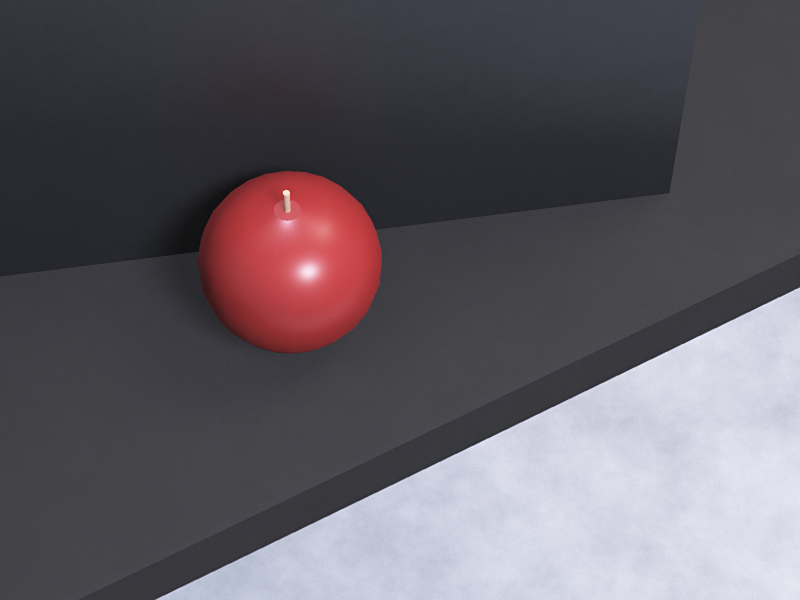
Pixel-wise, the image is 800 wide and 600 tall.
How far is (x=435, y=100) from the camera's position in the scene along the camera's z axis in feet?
2.767

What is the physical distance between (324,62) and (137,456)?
0.162 m

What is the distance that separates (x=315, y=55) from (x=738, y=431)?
0.936 metres

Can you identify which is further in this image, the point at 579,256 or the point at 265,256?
the point at 579,256

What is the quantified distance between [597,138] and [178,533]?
22.4cm

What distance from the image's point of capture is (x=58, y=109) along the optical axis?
2.669 ft

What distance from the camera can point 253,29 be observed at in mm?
796

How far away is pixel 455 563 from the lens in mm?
1617

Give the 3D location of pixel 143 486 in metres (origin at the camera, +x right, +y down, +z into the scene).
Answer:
(-0.095, 0.069, 0.831)

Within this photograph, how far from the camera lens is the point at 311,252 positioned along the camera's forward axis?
820mm

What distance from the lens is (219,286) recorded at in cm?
83.0

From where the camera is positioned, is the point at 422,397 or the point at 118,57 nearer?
the point at 118,57

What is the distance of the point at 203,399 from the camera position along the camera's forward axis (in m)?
0.853

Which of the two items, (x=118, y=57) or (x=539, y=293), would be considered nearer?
(x=118, y=57)

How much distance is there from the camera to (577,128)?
0.870 meters

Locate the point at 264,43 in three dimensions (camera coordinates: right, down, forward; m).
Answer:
(-0.048, -0.092, 0.803)

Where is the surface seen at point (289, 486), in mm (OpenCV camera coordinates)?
(-41, 69, 831)

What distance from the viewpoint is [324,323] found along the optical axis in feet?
2.723

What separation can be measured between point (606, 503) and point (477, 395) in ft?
2.654

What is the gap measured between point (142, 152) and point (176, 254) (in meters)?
0.065

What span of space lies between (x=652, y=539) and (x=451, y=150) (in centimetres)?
81.2
